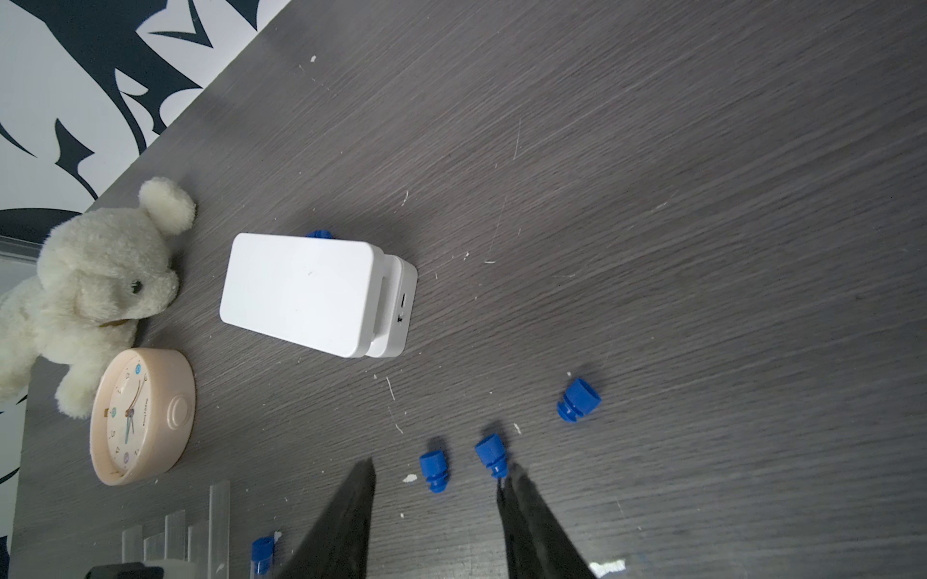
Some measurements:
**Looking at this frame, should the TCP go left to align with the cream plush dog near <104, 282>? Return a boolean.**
true

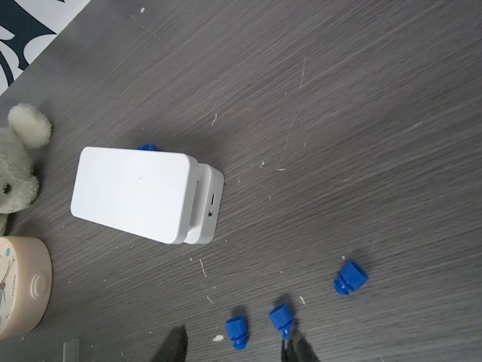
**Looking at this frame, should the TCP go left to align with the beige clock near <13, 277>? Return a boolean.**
true

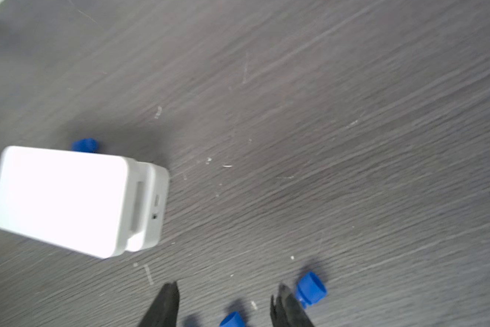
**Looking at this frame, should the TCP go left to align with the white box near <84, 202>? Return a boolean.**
true

